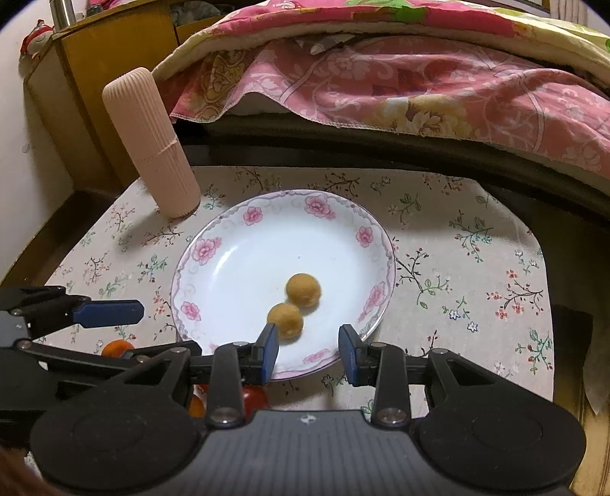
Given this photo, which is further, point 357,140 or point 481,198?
point 357,140

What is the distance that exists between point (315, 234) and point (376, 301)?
0.10m

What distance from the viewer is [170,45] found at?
1.857ft

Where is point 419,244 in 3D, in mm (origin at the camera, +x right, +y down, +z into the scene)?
(104, -19, 250)

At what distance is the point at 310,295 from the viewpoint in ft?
0.71

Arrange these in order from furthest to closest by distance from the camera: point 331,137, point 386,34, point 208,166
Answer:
point 208,166 > point 331,137 > point 386,34

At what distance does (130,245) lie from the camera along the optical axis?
31.1 centimetres

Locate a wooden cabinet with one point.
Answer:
(99, 68)

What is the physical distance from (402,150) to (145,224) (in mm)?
324

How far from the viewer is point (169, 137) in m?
0.26

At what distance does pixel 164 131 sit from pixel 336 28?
19.9 centimetres

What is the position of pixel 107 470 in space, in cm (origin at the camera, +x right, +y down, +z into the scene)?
(-3.6, 3.7, 3.1)

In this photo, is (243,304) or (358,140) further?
(358,140)

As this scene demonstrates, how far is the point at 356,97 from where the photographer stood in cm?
21.7

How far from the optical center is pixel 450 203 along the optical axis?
0.24m

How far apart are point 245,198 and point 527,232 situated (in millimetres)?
318

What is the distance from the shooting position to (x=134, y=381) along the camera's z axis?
6.7 cm

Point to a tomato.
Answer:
(117, 347)

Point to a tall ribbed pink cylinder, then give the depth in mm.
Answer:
(151, 140), 240 mm

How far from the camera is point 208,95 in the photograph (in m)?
0.28
